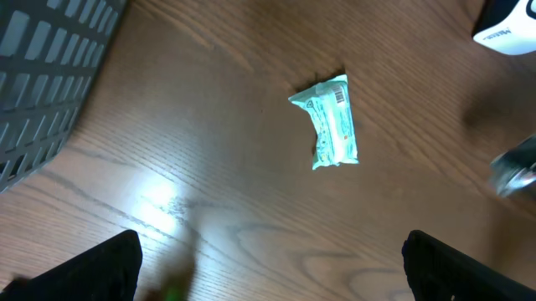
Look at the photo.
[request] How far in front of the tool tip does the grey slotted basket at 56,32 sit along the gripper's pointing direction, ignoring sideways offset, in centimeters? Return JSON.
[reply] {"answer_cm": 13.8}
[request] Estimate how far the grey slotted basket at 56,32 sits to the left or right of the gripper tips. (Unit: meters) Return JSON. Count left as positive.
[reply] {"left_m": 0.151}
